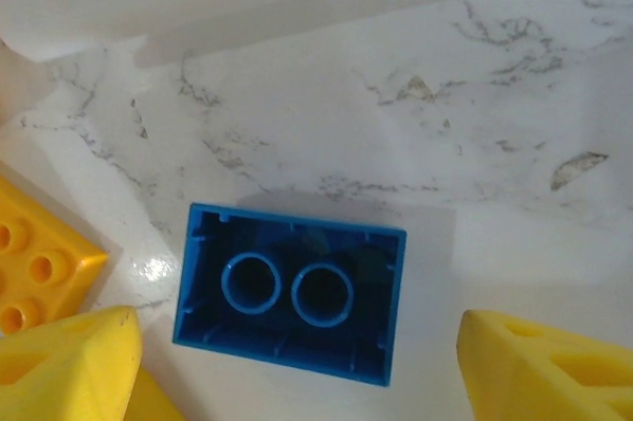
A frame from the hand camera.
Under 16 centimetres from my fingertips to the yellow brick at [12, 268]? yes
